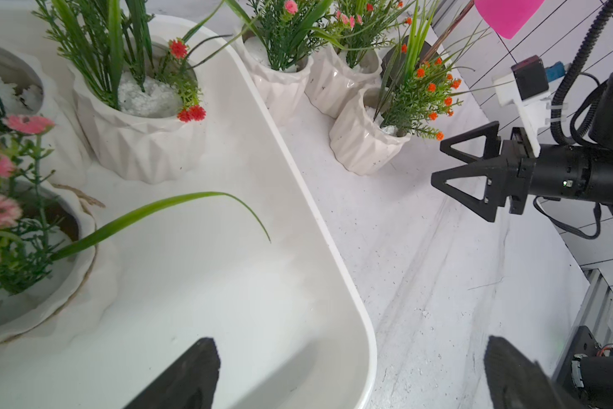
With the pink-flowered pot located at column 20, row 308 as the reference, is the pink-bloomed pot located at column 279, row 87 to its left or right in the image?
right
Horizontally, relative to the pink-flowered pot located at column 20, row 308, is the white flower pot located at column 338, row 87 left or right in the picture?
right
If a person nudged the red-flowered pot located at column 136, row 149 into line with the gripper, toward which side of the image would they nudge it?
right
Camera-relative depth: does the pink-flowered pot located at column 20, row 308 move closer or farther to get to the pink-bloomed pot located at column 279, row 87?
farther
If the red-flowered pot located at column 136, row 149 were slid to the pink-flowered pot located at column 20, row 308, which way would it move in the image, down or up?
down
